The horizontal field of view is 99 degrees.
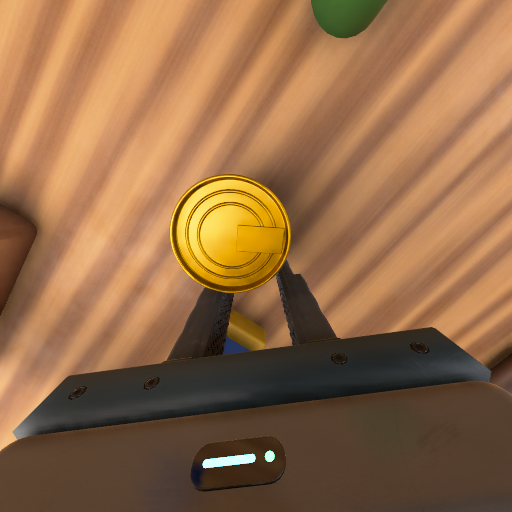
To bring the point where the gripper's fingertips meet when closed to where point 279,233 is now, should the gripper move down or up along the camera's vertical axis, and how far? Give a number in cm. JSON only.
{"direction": "up", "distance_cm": 2.8}

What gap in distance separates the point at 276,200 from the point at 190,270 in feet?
0.191

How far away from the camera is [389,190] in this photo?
0.692 ft

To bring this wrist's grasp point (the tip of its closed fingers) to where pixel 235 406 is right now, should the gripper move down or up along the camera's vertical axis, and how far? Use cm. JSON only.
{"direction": "down", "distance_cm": 2.3}

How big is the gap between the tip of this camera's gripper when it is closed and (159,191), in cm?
11.9

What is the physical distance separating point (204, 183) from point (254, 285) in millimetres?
58

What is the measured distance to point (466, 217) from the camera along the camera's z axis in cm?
22.0

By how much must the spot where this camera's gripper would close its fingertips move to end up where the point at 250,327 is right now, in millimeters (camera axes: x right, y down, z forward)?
(-4, 60, 28)

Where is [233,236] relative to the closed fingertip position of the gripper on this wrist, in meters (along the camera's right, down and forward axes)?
(-0.010, -0.027, -0.093)

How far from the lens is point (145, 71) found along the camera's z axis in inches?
7.10

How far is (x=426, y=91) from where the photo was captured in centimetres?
18.7

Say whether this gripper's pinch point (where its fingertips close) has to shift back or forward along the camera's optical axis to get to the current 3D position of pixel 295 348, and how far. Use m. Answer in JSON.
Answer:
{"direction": "back", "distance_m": 0.134}

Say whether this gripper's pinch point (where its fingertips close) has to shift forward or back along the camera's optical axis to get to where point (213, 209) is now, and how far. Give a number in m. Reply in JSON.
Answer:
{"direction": "back", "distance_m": 0.098}

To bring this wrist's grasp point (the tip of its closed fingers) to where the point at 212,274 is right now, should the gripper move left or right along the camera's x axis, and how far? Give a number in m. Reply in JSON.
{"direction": "left", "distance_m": 0.022}

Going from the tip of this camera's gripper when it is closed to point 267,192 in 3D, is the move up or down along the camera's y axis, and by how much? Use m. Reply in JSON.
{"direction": "up", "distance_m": 0.047}

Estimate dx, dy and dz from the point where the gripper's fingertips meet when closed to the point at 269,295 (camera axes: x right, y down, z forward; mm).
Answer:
(17, 27, 35)

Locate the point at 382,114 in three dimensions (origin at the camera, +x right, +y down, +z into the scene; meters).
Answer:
(0.111, -0.124, 0.192)

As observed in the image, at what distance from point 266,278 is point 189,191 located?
0.059 meters

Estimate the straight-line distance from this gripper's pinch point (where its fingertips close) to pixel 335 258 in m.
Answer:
0.089

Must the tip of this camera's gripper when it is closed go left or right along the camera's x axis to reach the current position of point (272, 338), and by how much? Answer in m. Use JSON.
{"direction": "right", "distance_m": 0.021}
